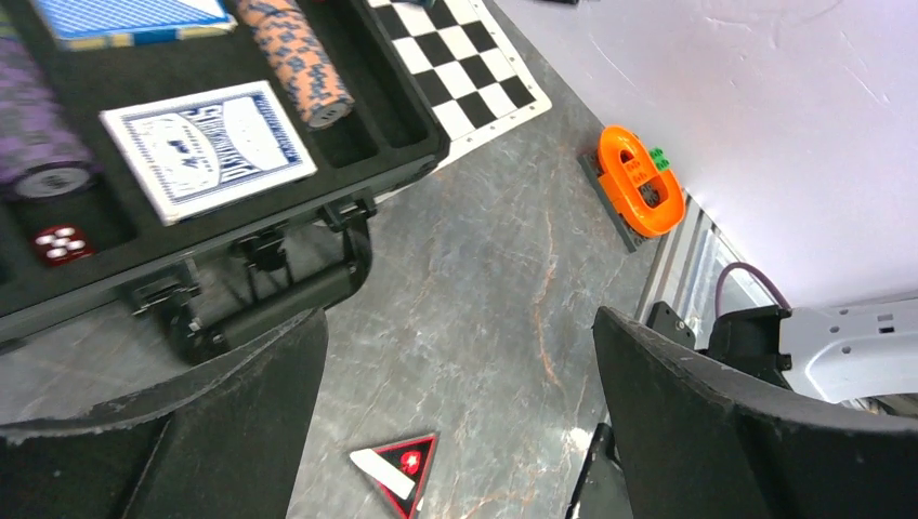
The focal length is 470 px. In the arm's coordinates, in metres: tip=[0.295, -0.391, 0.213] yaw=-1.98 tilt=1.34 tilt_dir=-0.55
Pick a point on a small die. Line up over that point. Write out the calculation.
Small die: pixel (58, 243)
Going straight down, the gripper lands at: (305, 396)
Offset right in the image ≈ -0.136 m
Offset up in the image ≈ 0.055 m
Image right, in the arm's axes = (cos(yaw), sin(yaw)) = (cos(-1.98), sin(-1.98)) = (-0.398, -0.917)
Image up, in the arm's axes = (-sin(yaw), cos(yaw)) = (0.917, -0.398)
Move = offset right × image right + offset up × image up = -0.136 × (-0.398, -0.917) + 0.055 × (0.917, -0.398) = (0.105, 0.103) m
Target = tip + move = (0.295, -0.391) + (0.105, 0.103) = (0.400, -0.288) m
Distance to move = √(0.105² + 0.103²) = 0.147 m
Lined up before the move (within 0.02 m)? 0.147 ≥ 0.02, so no
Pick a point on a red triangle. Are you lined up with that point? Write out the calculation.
Red triangle: pixel (406, 454)
Going straight down, the gripper lands at: (305, 396)
Offset right in the image ≈ 0.073 m
Offset up in the image ≈ -0.035 m
Image right, in the arm's axes = (cos(yaw), sin(yaw)) = (cos(-1.98), sin(-1.98)) = (-0.398, -0.917)
Image up, in the arm's axes = (-sin(yaw), cos(yaw)) = (0.917, -0.398)
Move = offset right × image right + offset up × image up = 0.073 × (-0.398, -0.917) + (-0.035) × (0.917, -0.398) = (-0.061, -0.053) m
Target = tip + move = (0.295, -0.391) + (-0.061, -0.053) = (0.234, -0.444) m
Distance to move = √((-0.061)² + (-0.053)²) = 0.081 m
Lined up (within 0.02 m)? 0.081 ≥ 0.02, so no
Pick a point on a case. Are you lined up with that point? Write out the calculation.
Case: pixel (380, 148)
Going straight down, the gripper lands at: (305, 396)
Offset right in the image ≈ 0.016 m
Offset up in the image ≈ 0.166 m
Image right, in the arm's axes = (cos(yaw), sin(yaw)) = (cos(-1.98), sin(-1.98)) = (-0.398, -0.917)
Image up, in the arm's axes = (-sin(yaw), cos(yaw)) = (0.917, -0.398)
Move = offset right × image right + offset up × image up = 0.016 × (-0.398, -0.917) + 0.166 × (0.917, -0.398) = (0.146, -0.081) m
Target = tip + move = (0.295, -0.391) + (0.146, -0.081) = (0.441, -0.472) m
Distance to move = √(0.146² + (-0.081)²) = 0.167 m
Lined up (within 0.02 m)? 0.167 ≥ 0.02, so no
